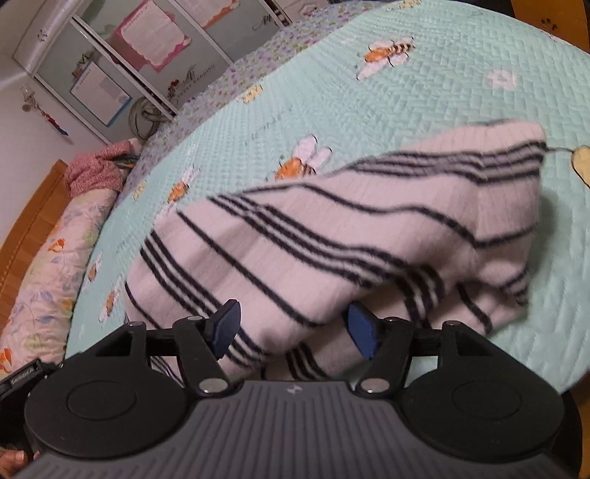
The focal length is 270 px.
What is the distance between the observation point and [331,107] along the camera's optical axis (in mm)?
424

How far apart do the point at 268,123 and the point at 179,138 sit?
661mm

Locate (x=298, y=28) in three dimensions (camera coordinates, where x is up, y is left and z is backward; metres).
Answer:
(1.028, -0.011, -1.043)

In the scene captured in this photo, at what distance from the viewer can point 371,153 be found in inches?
12.17

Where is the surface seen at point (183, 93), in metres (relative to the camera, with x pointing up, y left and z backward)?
(1.350, 1.039, -2.105)

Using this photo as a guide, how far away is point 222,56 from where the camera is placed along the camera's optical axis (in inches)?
76.25

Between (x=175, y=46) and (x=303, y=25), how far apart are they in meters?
1.439

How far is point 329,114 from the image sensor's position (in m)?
0.413

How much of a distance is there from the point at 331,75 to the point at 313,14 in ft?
3.432

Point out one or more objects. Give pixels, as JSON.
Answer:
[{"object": "floral pillow", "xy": [47, 273]}]

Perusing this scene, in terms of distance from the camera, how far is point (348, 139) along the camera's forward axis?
1.151 ft

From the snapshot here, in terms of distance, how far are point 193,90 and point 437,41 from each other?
2348 millimetres

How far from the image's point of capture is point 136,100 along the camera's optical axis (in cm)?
201.4

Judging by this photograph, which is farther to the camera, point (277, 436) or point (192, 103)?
point (192, 103)

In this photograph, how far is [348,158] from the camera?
0.328 meters

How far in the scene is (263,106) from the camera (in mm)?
620

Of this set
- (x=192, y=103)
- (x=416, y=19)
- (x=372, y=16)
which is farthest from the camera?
(x=192, y=103)

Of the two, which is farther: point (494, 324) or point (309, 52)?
point (309, 52)
